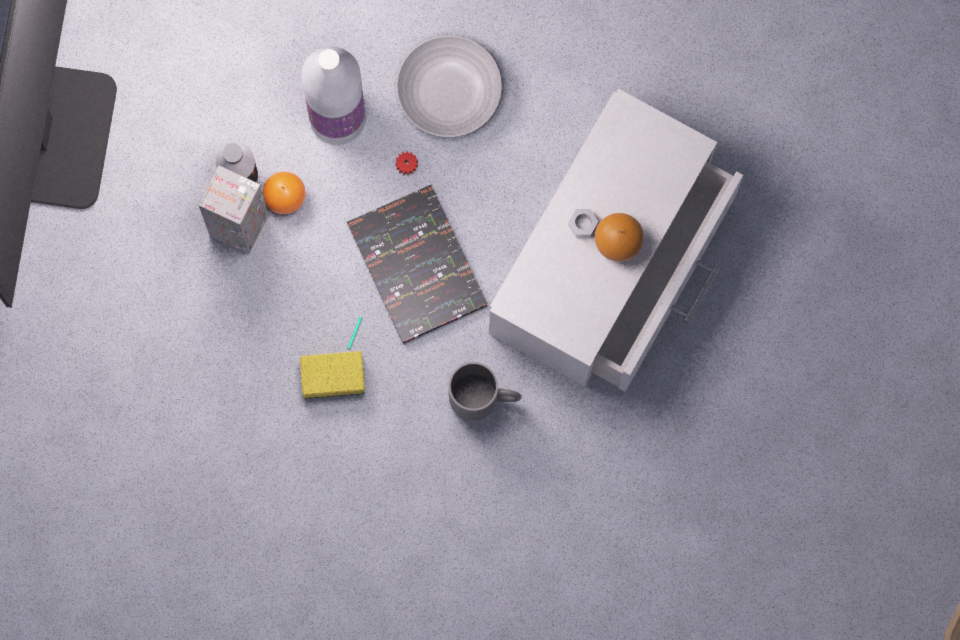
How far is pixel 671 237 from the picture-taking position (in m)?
4.456

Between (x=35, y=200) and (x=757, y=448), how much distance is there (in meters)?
1.177

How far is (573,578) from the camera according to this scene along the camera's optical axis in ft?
14.314

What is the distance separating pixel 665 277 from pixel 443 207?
0.361 metres

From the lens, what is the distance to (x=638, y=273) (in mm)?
4290

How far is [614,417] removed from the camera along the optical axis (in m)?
4.414

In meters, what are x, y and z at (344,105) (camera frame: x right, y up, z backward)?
(-0.202, 0.319, -4.299)

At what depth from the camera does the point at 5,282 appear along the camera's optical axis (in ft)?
13.928

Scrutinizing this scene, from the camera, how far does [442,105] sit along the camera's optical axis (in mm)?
4510

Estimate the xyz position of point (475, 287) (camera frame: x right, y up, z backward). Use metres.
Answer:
(-0.007, 0.050, -4.440)

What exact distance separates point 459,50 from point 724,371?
65.1cm

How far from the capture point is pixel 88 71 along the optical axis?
4512 mm

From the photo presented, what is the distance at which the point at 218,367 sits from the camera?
4426mm

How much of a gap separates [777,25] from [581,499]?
2.677ft

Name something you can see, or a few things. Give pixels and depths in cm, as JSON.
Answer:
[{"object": "sponge", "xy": [332, 374], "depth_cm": 439.2}, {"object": "gear", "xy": [406, 159], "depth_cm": 447.8}]
